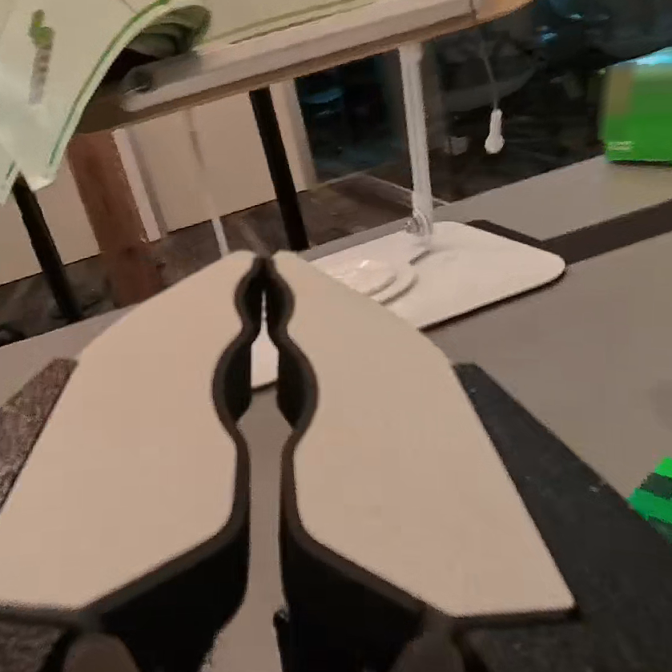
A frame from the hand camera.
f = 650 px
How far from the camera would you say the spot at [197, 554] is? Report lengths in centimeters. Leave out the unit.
6.8
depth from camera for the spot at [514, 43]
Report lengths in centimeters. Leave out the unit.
334.9
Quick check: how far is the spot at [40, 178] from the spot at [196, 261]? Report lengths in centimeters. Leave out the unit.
286.1
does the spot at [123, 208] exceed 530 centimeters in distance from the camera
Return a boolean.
False
